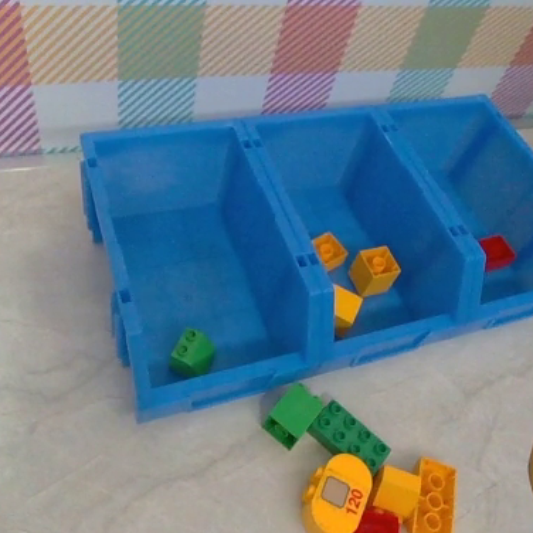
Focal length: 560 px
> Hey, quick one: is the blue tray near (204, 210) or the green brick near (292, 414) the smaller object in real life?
the green brick
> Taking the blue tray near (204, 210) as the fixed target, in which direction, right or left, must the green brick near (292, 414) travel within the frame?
left
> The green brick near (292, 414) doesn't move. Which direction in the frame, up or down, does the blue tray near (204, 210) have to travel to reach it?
down
